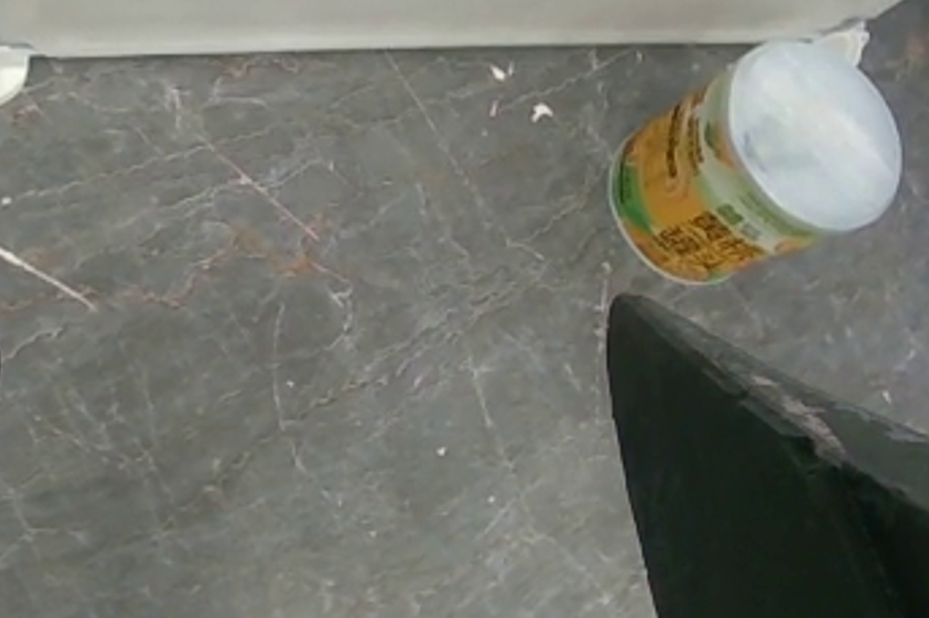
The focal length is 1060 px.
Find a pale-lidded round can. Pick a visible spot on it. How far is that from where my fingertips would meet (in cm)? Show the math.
Where the fingertips would meet: at (294, 319), depth ≈ 14.9 cm
Pale-lidded round can: at (773, 158), depth ≈ 38.1 cm
Ahead = object depth - fingertip depth = 38.1 - 14.9 = 23.2 cm
Right of the fingertips ≈ 16.9 cm
Down from the fingertips ≈ -2.8 cm
Distance = √(ahead² + right² + down²) = √(23.2² + 16.9² + (-2.8)²) = 28.8 cm
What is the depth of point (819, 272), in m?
0.474
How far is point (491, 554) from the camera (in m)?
0.386
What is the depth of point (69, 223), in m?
0.382
